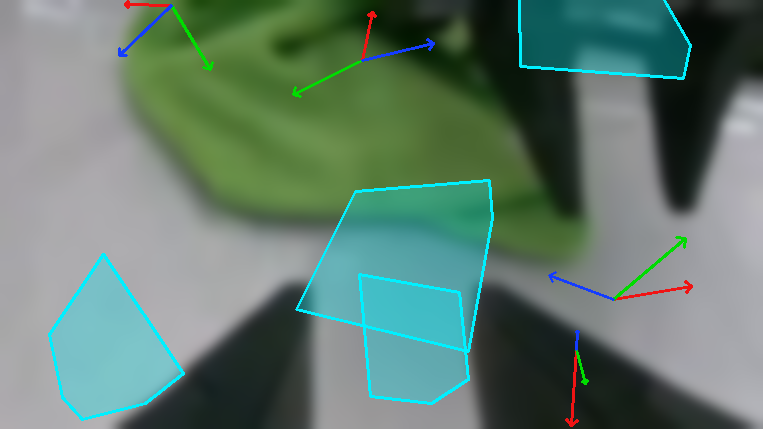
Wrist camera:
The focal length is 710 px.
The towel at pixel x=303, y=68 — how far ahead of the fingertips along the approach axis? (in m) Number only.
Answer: 0.206
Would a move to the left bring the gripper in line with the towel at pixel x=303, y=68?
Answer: yep
